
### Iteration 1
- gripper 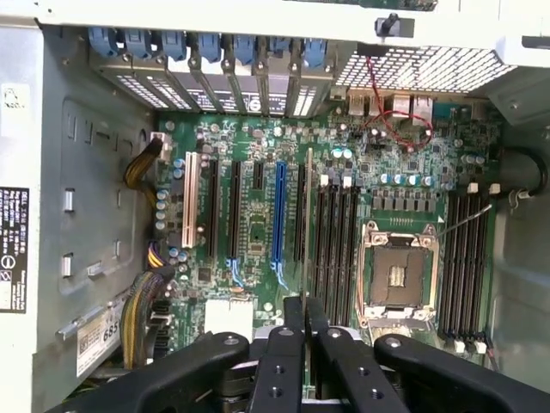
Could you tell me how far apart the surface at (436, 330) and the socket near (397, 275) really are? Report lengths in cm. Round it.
7


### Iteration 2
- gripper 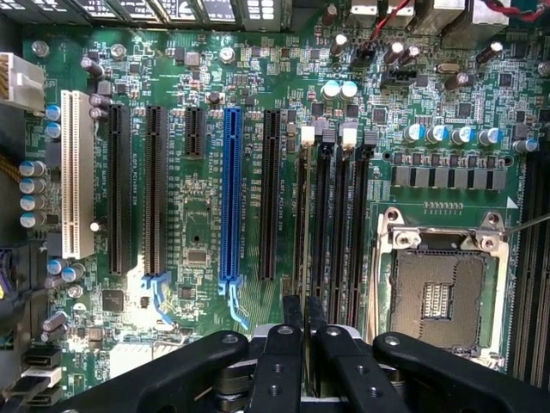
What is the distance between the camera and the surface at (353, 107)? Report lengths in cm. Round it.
18

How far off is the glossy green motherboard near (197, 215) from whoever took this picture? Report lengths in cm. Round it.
19

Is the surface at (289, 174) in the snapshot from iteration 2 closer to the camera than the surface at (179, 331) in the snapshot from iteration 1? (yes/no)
Yes.


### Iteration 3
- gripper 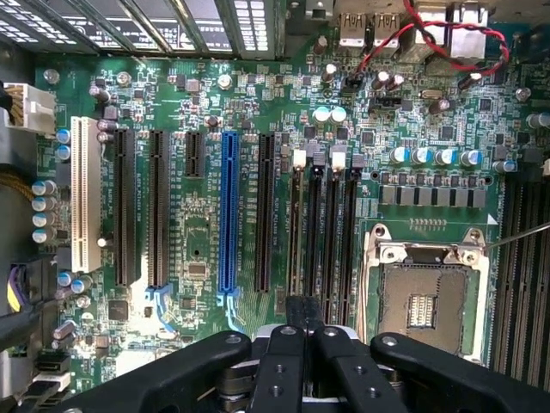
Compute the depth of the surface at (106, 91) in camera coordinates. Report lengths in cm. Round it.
19

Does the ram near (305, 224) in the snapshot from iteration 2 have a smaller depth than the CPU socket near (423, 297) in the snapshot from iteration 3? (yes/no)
Yes.

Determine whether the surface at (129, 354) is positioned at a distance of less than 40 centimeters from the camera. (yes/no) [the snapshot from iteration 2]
Yes.

